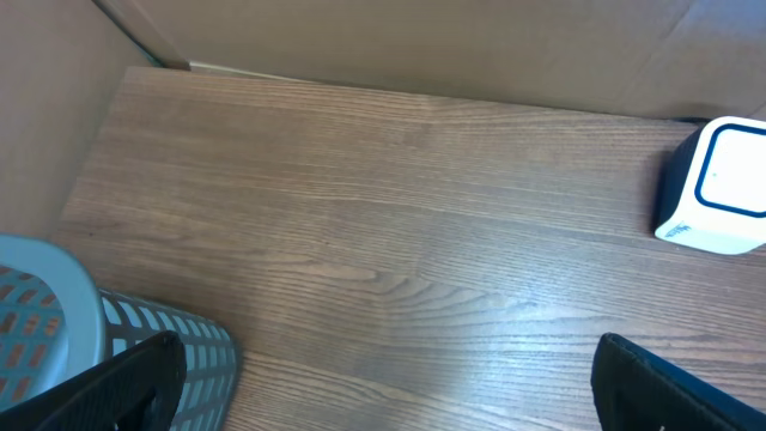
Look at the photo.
The distance from the gripper fingertips to the white barcode scanner near (711,216) is what, in millimeters? Reply in plain English.

Around 444 mm, I'd say.

